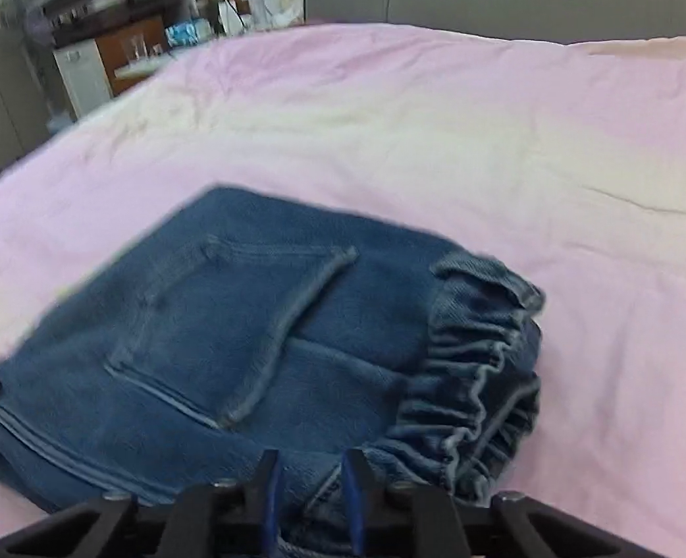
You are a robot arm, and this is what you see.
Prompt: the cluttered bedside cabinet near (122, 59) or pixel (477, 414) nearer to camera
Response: pixel (477, 414)

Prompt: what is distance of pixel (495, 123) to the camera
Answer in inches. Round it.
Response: 19

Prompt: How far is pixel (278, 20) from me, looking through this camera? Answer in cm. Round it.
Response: 131

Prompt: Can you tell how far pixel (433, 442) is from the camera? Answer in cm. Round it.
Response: 15

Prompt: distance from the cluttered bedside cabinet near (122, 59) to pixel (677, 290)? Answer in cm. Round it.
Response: 172

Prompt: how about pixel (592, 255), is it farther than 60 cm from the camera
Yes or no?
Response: No

